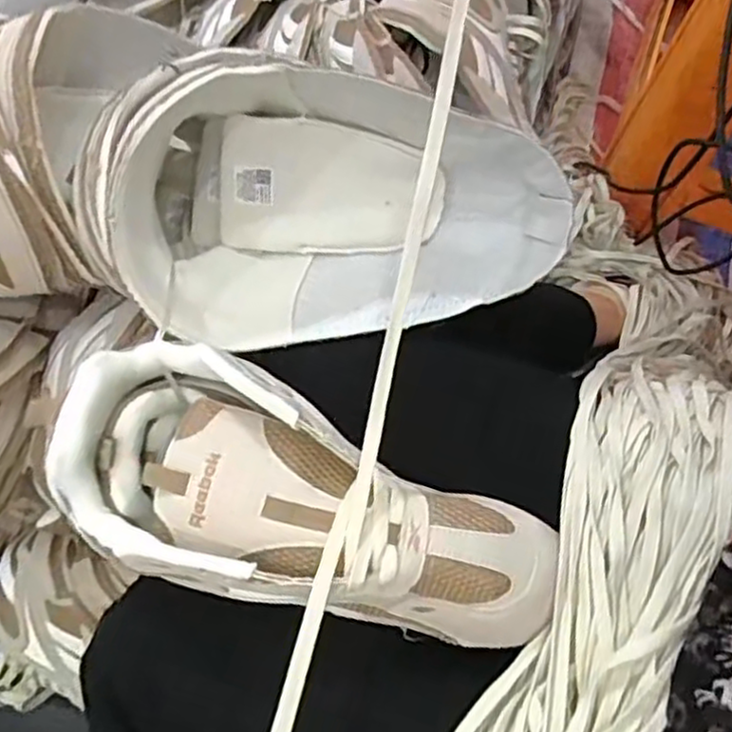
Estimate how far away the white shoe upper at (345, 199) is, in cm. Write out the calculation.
Endpoints: (112, 219), (572, 196)
Physical span ~ 28.3 cm
Span in pixels = sqrt((572 - 112)**2 + (219 - 196)**2) = 461 px
Focal length ~ 720 px
Distance from the camera = focal length * physical span / span in pixels = 720 * 28.3 / 461 = 44.2 cm
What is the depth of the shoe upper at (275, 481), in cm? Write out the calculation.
Endpoints: (50, 430), (557, 558)
Physical span ~ 27.4 cm
Span in pixels = sqrt((557 - 50)**2 + (558 - 430)**2) = 523 px
Distance from the camera = focal length * physical span / span in pixels = 720 * 27.4 / 523 = 37.7 cm
